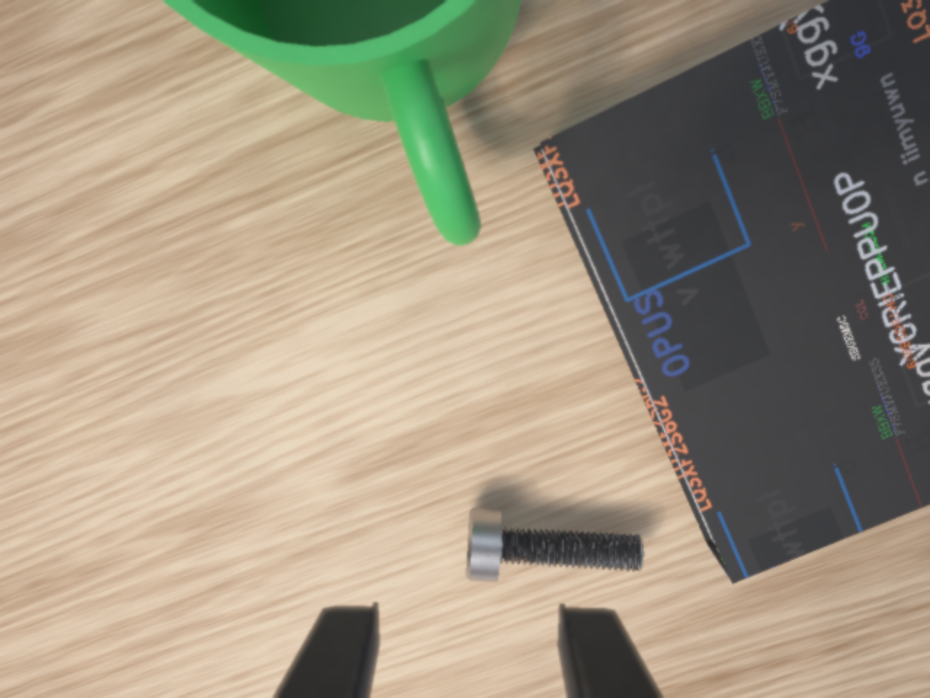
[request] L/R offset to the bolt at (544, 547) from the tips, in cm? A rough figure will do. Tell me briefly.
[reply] The lateral move that lines the hand up with the bolt at (544, 547) is 2cm right.
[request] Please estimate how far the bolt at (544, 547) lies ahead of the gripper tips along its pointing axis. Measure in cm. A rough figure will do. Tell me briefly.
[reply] The approach-axis offset between the TCP and the bolt at (544, 547) is 11cm.
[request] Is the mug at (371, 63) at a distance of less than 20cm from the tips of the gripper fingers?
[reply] yes
